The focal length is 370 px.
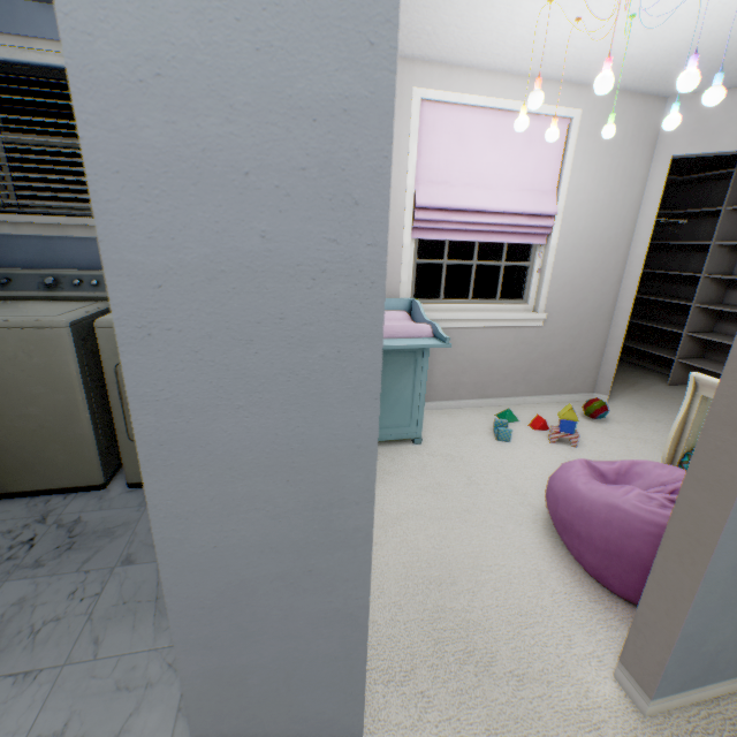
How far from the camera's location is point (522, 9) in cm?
184

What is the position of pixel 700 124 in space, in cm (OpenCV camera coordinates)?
(247, -181, 274)

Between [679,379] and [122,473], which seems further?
[679,379]

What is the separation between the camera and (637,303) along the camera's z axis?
4809 millimetres

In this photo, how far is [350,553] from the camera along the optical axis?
69cm

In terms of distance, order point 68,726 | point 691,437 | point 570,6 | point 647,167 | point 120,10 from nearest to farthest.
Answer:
point 120,10
point 68,726
point 570,6
point 691,437
point 647,167

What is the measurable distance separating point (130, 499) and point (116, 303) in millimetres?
1982

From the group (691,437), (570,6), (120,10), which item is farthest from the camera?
(691,437)

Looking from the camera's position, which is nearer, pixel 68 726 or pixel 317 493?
pixel 317 493

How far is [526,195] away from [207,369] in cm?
303

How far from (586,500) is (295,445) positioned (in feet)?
5.03

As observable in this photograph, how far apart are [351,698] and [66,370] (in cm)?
193

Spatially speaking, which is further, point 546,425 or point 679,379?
point 679,379

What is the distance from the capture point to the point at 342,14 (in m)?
0.43

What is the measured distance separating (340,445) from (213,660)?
51 cm

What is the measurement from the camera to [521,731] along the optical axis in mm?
1103

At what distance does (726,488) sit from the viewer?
0.91 metres

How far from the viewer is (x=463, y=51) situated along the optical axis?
2.25 m

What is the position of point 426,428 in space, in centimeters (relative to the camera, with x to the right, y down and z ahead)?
(46, 48, 291)

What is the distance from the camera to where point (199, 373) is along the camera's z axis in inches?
20.8

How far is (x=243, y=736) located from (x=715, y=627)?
1303mm

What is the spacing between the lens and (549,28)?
1.99 meters

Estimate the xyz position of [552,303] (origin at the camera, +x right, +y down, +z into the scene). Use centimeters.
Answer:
(158, -56, 316)
